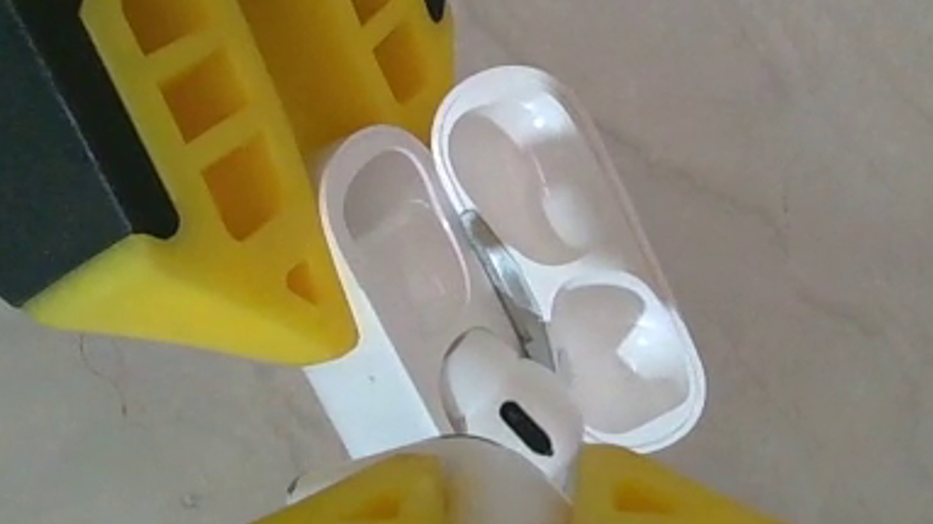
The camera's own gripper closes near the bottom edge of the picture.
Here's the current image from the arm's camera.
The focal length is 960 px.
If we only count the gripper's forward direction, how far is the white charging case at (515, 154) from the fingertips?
Approx. 5 centimeters.
